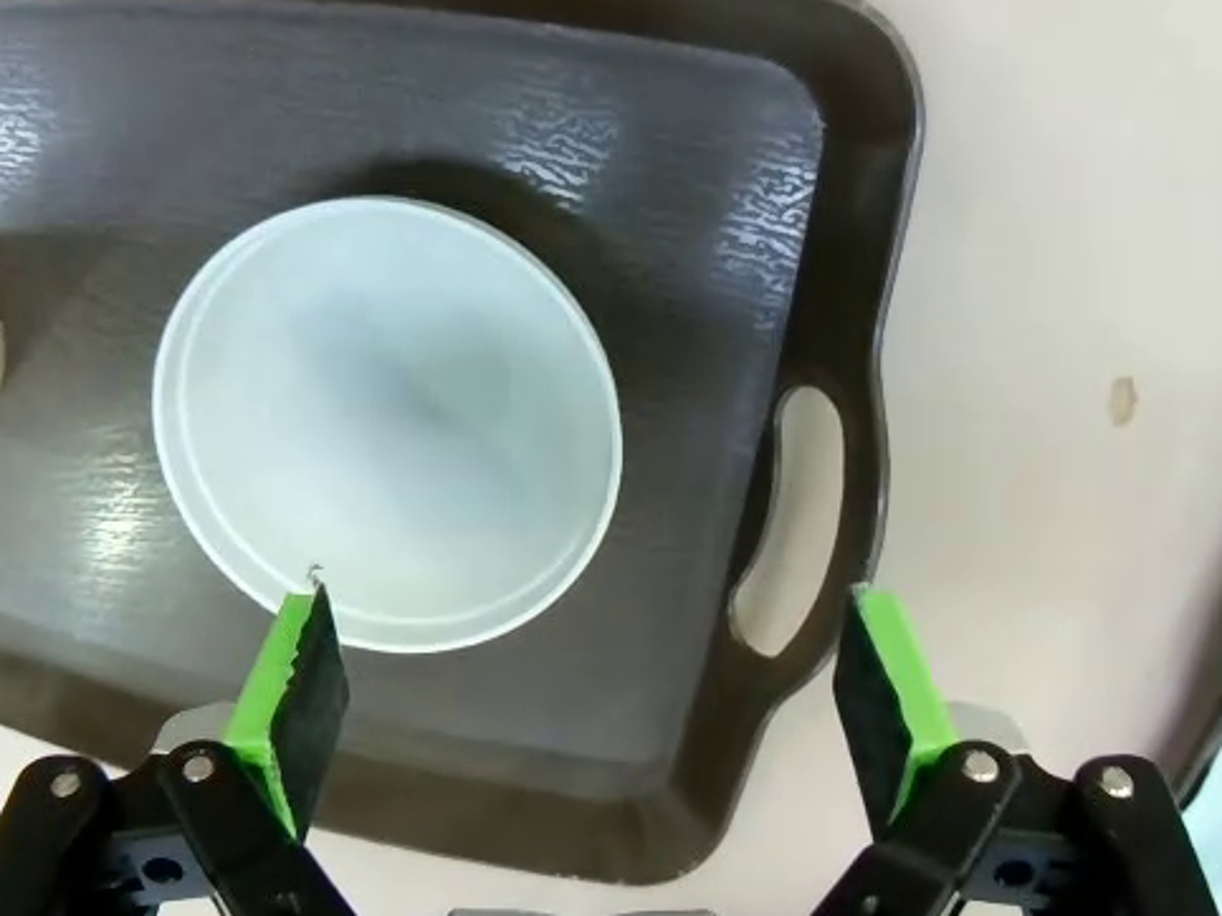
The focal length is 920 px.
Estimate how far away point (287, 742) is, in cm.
11.2
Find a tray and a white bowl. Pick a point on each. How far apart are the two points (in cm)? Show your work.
Tray: pixel (79, 102), depth ≈ 24.3 cm
White bowl: pixel (383, 398), depth ≈ 25.5 cm
Offset across the image ≈ 13.2 cm
Depth offset = 25.5 − 24.3 = 1.2 cm
Total distance = √(offset across the image² + depth offset²) = √(13.2² + 1.2²) = 13.3 cm
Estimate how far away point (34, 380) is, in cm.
27.4
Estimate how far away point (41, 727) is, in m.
0.30
